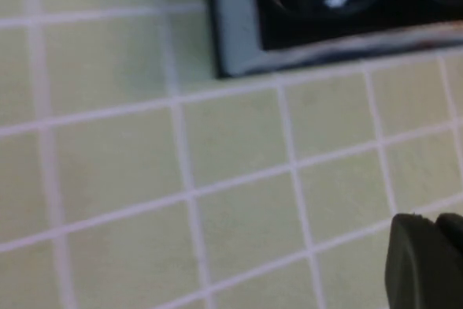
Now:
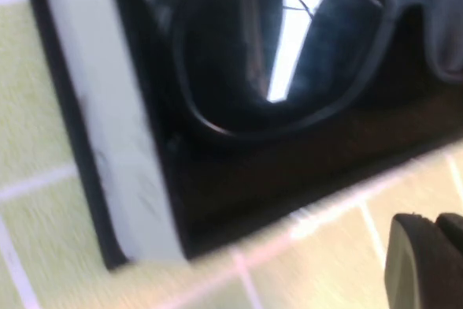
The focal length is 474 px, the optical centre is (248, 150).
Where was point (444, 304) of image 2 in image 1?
on the gripper
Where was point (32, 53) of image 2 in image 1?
out of view
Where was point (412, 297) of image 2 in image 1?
on the gripper
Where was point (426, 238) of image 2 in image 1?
on the gripper
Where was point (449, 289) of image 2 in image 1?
on the gripper
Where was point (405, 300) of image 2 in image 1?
on the gripper
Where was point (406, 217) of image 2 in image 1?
on the gripper
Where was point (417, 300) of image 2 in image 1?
on the gripper
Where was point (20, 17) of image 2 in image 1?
out of view
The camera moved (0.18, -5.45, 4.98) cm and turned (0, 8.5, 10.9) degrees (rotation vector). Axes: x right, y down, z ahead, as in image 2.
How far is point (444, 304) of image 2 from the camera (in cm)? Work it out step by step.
In image 1: it moves with the camera, so can't triangulate
Estimated depth: about 6.9 cm
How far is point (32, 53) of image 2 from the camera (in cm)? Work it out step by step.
In image 1: out of view, so can't triangulate
Estimated depth: about 16.0 cm
